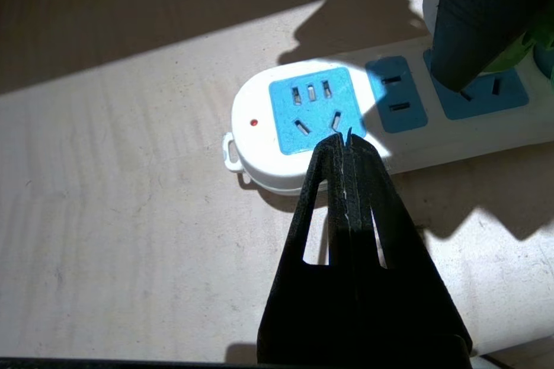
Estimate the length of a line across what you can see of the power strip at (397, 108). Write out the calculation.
Real size ≈ 5.3 cm
Opposite edges: (384, 45), (410, 170)
Apparent size = sqrt((410 - 384)^2 + (170 - 45)^2) = 128 px
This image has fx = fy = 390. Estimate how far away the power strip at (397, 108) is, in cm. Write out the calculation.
Depth = focal length * real size / apparent size = 390 * 5.3 / 128 = 16.1 cm
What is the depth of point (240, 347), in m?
0.179
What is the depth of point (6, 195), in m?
0.220
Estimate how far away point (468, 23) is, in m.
0.094
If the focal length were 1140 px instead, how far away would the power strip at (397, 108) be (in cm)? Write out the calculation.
Depth = focal length * real size / apparent size = 1140 * 5.3 / 128 = 47.2 cm
